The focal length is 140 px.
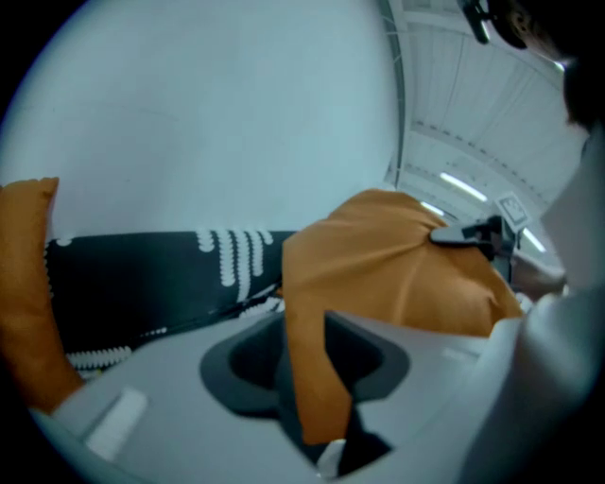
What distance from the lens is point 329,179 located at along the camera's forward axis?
0.851 m

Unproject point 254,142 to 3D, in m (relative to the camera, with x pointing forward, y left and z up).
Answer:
(0.391, 0.157, 0.325)

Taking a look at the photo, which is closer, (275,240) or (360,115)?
(275,240)

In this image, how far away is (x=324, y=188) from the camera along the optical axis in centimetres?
86.1

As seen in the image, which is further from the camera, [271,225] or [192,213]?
[271,225]

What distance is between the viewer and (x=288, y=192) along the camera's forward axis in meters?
0.632

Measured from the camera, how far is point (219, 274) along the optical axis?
41.5 cm

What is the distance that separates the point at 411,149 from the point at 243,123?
11.765ft

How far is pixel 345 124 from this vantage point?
697mm

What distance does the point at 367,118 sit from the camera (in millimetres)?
855

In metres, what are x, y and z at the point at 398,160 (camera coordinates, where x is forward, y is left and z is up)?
(2.821, -2.350, 2.026)

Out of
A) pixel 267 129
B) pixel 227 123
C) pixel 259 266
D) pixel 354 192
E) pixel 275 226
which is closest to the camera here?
pixel 227 123

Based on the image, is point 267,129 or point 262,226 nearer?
point 267,129

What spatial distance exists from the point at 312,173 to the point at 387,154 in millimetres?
1895

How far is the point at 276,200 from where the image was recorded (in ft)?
1.963

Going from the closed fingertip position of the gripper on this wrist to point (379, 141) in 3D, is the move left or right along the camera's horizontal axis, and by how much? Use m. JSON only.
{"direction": "right", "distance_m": 0.849}

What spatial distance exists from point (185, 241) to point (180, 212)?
0.084 m

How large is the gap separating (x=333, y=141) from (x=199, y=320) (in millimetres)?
1028

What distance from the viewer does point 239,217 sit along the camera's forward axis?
0.491m

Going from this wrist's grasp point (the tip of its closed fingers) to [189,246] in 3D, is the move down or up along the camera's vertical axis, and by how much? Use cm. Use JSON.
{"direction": "up", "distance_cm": 4.2}

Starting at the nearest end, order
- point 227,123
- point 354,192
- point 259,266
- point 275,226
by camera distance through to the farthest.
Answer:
point 227,123
point 259,266
point 275,226
point 354,192

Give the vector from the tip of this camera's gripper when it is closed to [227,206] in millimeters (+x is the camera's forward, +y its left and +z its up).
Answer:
(321, 260, 172)

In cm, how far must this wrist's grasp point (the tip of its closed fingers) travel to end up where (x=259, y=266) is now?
48.4

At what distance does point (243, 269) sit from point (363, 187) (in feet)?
5.017

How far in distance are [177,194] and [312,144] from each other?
588 mm

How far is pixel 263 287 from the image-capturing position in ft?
1.961

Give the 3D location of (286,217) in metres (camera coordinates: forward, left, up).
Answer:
(0.707, 0.082, 0.123)
